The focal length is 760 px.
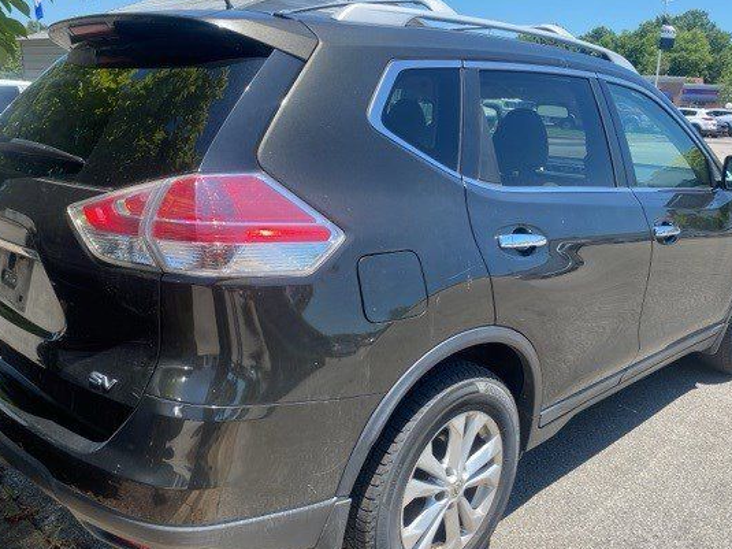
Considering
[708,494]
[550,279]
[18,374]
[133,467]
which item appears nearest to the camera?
[133,467]

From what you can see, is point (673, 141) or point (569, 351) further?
point (673, 141)

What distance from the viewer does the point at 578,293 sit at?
2882 millimetres

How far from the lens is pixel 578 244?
9.39ft

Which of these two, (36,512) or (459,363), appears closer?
(459,363)

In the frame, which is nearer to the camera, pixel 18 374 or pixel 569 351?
pixel 18 374

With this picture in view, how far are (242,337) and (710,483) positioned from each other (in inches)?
101

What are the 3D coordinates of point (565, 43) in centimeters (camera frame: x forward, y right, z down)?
(330, 87, -100)

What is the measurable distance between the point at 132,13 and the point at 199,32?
24 cm

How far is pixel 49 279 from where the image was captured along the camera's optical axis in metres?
2.13

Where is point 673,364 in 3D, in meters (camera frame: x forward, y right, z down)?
(4.98, 2.04, 0.60)

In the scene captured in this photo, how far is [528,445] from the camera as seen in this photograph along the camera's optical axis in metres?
2.92

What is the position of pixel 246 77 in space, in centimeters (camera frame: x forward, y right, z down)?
(204, -32, -53)

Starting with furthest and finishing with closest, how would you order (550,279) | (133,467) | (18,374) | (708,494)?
(708,494)
(550,279)
(18,374)
(133,467)

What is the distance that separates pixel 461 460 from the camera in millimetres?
2531

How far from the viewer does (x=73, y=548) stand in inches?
108

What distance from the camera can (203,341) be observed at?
1.86 meters

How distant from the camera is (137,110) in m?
2.13

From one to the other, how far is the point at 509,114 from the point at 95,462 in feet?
6.23

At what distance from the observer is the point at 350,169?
2.12m

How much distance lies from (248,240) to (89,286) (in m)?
0.46

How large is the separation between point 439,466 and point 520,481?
3.53 feet

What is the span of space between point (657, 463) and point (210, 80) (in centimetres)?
277
